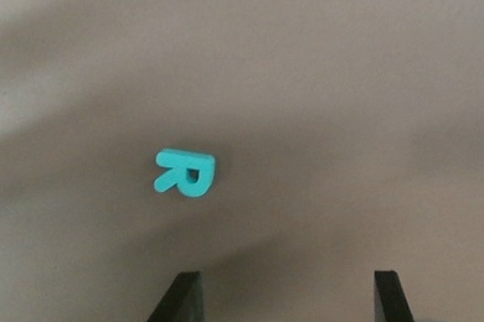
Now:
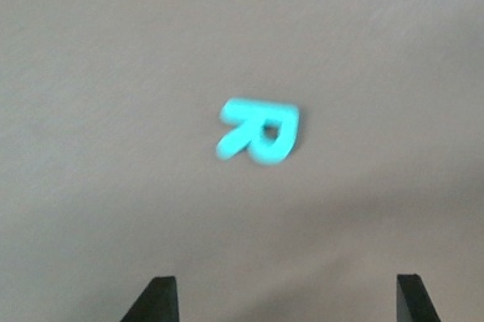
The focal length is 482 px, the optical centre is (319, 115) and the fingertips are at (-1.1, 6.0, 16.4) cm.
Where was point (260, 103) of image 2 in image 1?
[185, 153]
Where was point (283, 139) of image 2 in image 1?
[203, 180]
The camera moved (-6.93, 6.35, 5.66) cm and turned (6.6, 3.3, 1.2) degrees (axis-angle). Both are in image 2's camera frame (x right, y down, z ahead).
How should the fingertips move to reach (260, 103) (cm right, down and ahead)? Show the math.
Same point in image 1: (185, 153)
Lens distortion: small
Corrected for the turn = (185, 153) rotated by (-6.6, -3.3, -1.2) degrees = (154, 214)
Shift in y = 214 - 103 = 111 px
Pixels from centre = 214 - 115 = 99 px
Depth = (focal length × move down - pixels from centre × move ahead) / shift = (482 × 6.35 - 99 × 5.66) / 111 = (3060.7 - 560.34) / 111 = 2500.36 / 111 = 22.5 cm
Right of the camera = (x - centre x) × depth / focal length = (260 - 319) × 22.5 / 482 = -2.8 cm
Down from the camera = (y - centre y) × depth / focal length = (103 - 115) × 22.5 / 482 = -0.6 cm
Offset = (right, down, depth) - fingertips = (-2.8, -0.6, 22.5) - (-1.1, 6.0, 16.4) = (-1.7, -6.6, 6.1) cm
If I closed now, would that point be between the fingertips? no
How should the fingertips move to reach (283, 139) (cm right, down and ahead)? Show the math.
Same point in image 1: (203, 180)
Lens distortion: small
Corrected for the turn = (203, 180) rotated by (-6.6, -3.3, -1.2) degrees = (172, 242)
Shift in x = 172 - 283 = -111 px
Pixels from centre = 172 - 319 = -147 px
Depth = (focal length × move right - pixels from centre × move ahead) / shift = (482 × (-6.93) - (-147) × 5.66) / (-111) = (-3340.26 - (-832.02)) / (-111) = -2508.24 / (-111) = 22.6 cm
Right of the camera = (x - centre x) × depth / focal length = (283 - 319) × 22.6 / 482 = -1.7 cm
Down from the camera = (y - centre y) × depth / focal length = (139 - 115) × 22.6 / 482 = 1.1 cm
Offset = (right, down, depth) - fingertips = (-1.7, 1.1, 22.6) - (-1.1, 6.0, 16.4) = (-0.6, -4.9, 6.2) cm
If I closed now, would that point be between the fingertips? no
